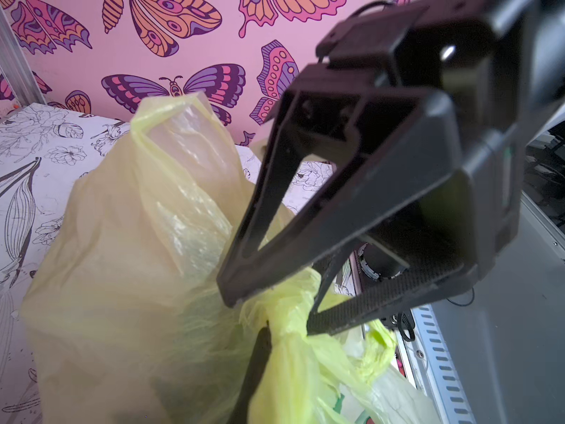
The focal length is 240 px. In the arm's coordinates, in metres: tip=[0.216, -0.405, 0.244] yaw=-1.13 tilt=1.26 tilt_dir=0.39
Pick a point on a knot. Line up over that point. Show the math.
Knot: pixel (278, 325)
Going straight down, the gripper lands at: (238, 418)
Error right in the image ≈ -0.001 m
Error up in the image ≈ 0.003 m
Image right, in the arm's axes = (cos(yaw), sin(yaw)) = (cos(-1.13), sin(-1.13)) = (0.427, -0.904)
Image up, in the arm's axes = (-sin(yaw), cos(yaw)) = (0.904, 0.427)
Move = error right × image right + error up × image up = -0.001 × (0.427, -0.904) + 0.003 × (0.904, 0.427) = (0.002, 0.002) m
Goal = tip + move = (0.216, -0.405) + (0.002, 0.002) = (0.218, -0.403) m
Distance to move = √(0.002² + 0.002²) = 0.003 m
Lined up before the move (within 0.02 m)? 0.003 < 0.02, so yes
